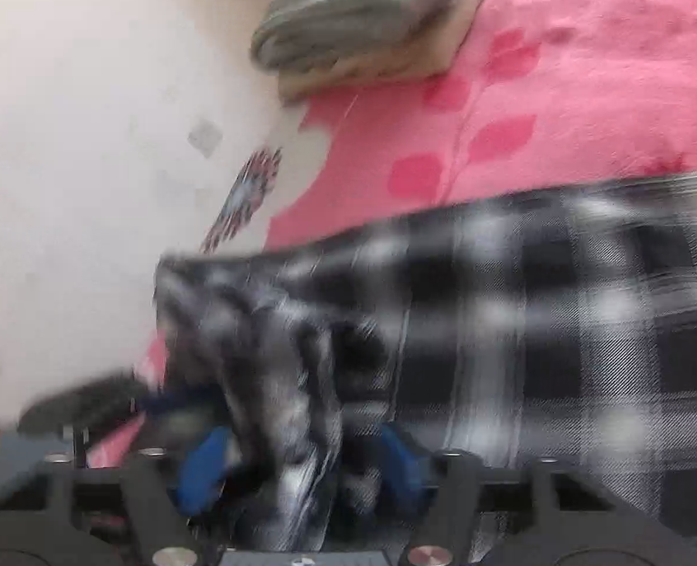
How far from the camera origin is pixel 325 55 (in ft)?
1.220

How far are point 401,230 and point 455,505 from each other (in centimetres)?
18.8

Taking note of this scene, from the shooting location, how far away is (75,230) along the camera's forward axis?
0.891 m

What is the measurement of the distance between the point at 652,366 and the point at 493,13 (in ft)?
1.143

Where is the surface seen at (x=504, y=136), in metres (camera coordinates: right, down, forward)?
(0.106, -0.101, 0.271)

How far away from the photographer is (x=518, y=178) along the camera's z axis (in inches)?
9.74

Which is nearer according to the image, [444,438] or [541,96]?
[444,438]

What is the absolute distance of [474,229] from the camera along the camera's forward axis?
0.713ft

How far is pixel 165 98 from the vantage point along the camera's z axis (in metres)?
1.007

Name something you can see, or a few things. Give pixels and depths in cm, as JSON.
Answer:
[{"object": "white wall", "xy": [14, 161], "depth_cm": 75.3}, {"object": "shirt", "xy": [571, 307], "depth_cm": 17.3}]

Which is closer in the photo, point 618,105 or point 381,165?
point 618,105

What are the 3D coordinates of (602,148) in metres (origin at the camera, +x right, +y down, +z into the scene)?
(0.155, -0.085, 0.224)

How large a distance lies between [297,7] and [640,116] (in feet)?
0.990

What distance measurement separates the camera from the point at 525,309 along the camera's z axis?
0.605 feet

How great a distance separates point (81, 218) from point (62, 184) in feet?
0.322

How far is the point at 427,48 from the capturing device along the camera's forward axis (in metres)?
0.314

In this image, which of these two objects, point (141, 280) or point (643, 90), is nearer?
point (643, 90)

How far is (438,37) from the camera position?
12.17 inches
